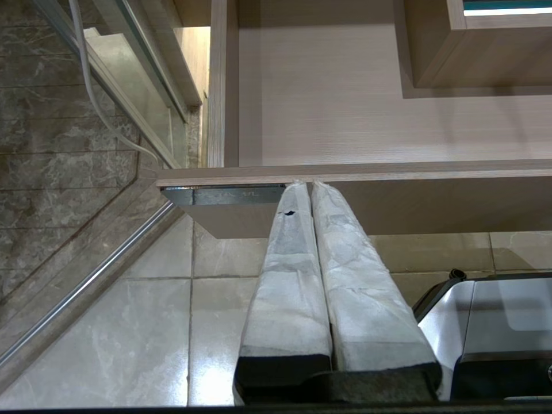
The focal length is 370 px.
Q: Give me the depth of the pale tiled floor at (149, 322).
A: 67.3 cm
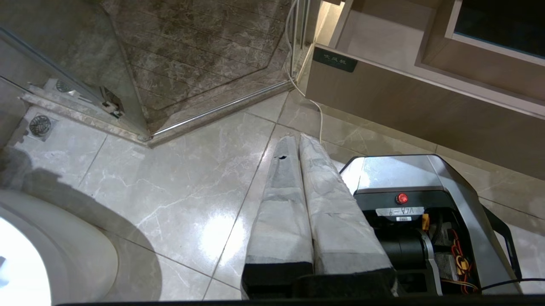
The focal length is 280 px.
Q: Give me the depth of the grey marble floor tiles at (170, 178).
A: 94.4 cm
